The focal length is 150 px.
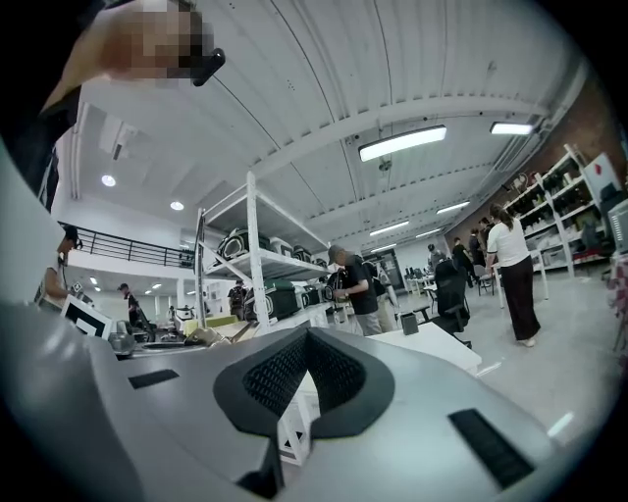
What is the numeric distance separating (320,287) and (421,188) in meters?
2.977

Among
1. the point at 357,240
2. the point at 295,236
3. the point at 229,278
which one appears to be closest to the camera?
the point at 229,278

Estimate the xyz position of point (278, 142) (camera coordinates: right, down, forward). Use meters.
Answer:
(-0.372, -1.270, 1.442)

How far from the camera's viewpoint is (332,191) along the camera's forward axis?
2560mm

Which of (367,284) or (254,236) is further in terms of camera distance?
(367,284)

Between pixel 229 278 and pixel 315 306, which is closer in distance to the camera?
pixel 229 278

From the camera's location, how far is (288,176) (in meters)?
2.020

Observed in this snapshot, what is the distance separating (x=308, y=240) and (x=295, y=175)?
1021mm

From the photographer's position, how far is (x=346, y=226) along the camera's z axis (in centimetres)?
413.7

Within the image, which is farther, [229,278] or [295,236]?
[295,236]

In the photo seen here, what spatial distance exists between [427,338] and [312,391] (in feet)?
2.167

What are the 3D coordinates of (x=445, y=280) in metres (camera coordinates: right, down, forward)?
(1.615, 0.327, 1.394)

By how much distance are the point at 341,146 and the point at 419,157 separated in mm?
1437

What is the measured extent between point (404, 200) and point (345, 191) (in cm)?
175.2

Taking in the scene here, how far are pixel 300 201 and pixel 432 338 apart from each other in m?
2.657

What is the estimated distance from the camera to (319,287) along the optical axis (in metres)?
1.839

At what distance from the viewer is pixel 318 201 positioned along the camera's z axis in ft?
9.118

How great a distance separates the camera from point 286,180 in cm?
209.1

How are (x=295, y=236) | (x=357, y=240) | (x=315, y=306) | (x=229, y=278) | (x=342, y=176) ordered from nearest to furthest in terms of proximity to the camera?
(x=229, y=278), (x=315, y=306), (x=295, y=236), (x=342, y=176), (x=357, y=240)

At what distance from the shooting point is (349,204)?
3.042 m

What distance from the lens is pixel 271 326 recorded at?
70.1 cm

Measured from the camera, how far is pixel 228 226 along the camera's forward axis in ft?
3.789

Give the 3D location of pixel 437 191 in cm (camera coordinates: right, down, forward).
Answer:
(316.3, -155.4, 288.7)
